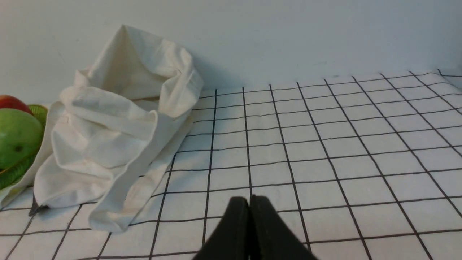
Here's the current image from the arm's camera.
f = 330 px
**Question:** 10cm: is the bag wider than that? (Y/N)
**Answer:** Y

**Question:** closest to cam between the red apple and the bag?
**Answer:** The bag

